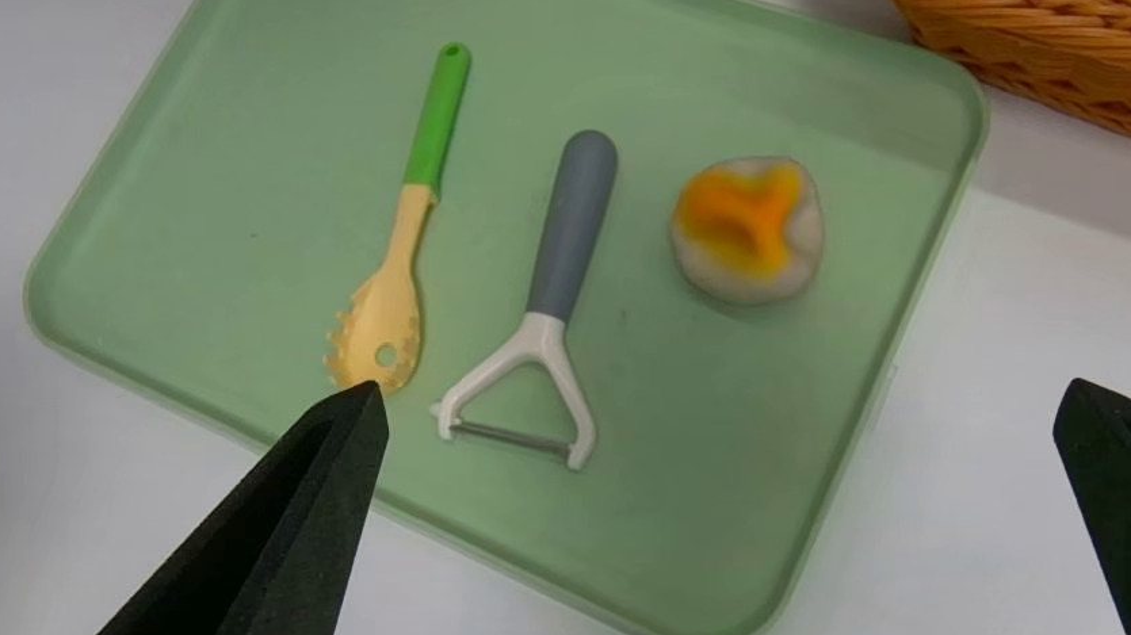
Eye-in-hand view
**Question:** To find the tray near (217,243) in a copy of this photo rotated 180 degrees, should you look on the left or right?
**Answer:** right

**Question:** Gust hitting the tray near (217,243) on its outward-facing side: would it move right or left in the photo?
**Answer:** right

